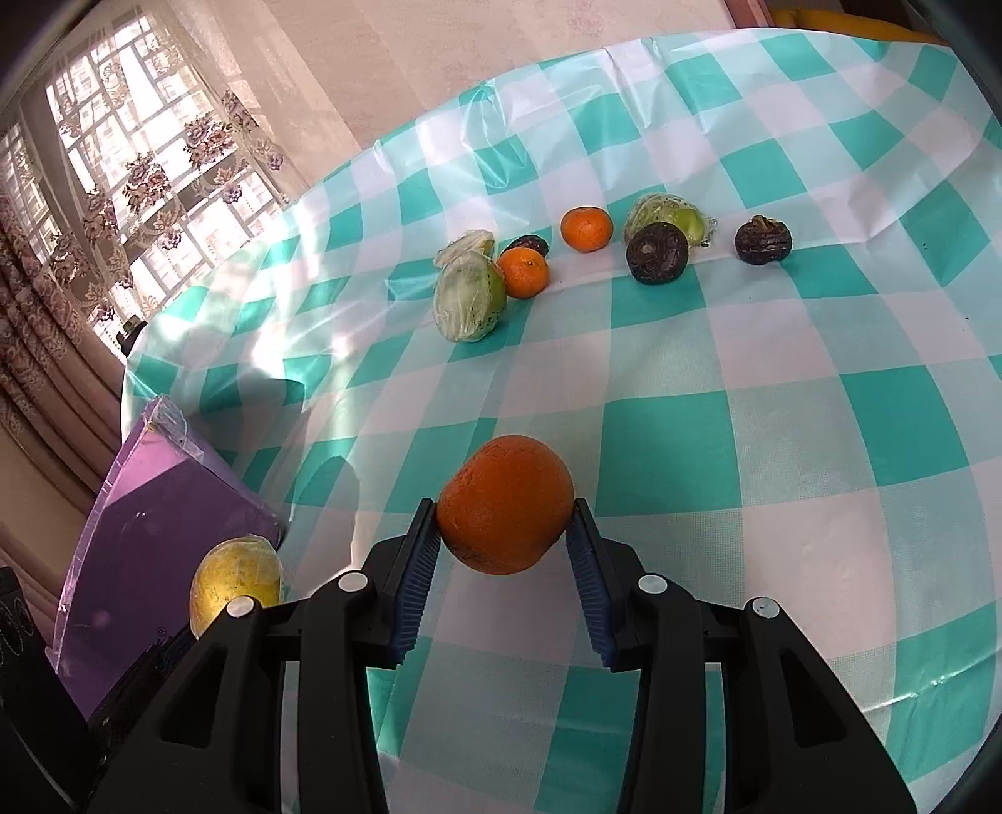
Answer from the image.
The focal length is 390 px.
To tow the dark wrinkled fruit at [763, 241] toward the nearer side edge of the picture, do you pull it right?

yes

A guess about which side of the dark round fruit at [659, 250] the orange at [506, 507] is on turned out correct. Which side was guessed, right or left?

left

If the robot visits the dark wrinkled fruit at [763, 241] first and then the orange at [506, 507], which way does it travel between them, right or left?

left

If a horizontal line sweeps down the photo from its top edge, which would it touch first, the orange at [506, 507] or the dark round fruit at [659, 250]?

the dark round fruit

